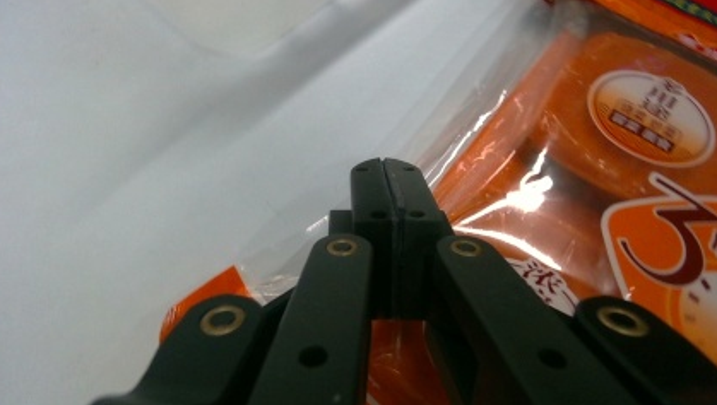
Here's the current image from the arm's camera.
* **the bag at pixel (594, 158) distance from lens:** 117 mm
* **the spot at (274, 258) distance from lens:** 115 mm
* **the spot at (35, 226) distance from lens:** 117 mm
